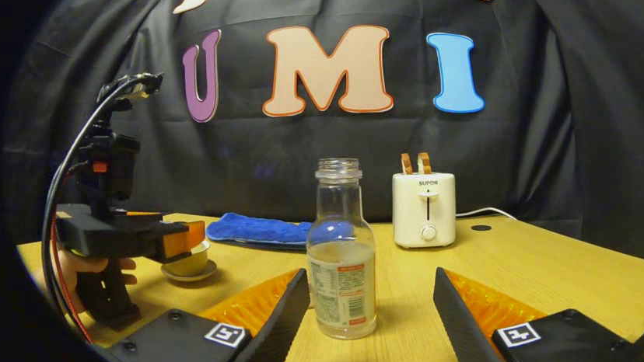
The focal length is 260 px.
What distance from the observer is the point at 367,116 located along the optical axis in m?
0.689

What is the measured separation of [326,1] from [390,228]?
896 mm

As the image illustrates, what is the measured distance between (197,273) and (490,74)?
0.965 metres

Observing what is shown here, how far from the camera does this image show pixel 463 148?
25.50 inches

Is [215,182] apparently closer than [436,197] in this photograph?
No

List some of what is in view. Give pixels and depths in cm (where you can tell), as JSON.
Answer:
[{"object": "table", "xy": [575, 276]}, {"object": "teacup", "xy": [189, 262], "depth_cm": 32.3}, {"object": "bottle", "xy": [341, 261], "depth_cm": 20.3}]

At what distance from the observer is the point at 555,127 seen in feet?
1.777

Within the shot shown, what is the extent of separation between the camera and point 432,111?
654mm

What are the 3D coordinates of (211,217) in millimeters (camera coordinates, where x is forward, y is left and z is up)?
(812, 394, -148)

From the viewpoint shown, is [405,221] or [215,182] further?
[215,182]

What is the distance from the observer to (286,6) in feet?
2.225

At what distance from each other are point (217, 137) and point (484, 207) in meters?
0.910

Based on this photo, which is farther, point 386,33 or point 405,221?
point 386,33

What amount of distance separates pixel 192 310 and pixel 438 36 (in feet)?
3.208

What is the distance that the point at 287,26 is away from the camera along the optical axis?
2.248 feet

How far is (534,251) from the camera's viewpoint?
13.46 inches

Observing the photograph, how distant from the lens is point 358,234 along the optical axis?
21.1 centimetres

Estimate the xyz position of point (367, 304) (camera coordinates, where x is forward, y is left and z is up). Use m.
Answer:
(0.212, -0.038, -0.137)
